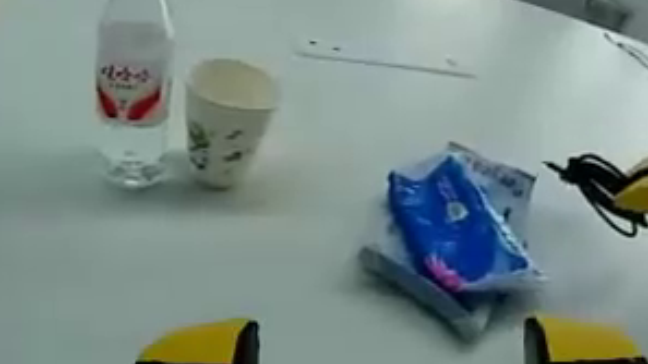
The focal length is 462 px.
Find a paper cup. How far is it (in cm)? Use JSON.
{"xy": [225, 118], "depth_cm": 29.9}
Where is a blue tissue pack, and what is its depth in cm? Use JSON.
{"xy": [446, 232], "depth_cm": 34.8}
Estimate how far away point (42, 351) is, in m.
0.17
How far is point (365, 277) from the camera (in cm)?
31.6
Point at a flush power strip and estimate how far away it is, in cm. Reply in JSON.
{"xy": [385, 57], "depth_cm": 65.4}
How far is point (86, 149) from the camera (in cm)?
31.1
